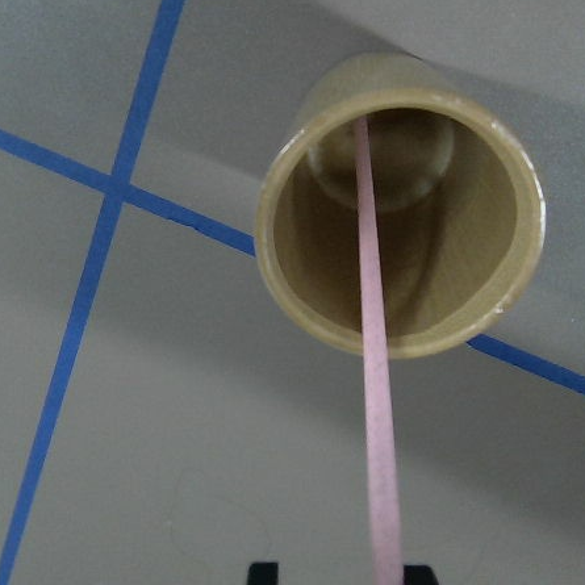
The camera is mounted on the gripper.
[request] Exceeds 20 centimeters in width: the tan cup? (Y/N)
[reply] N
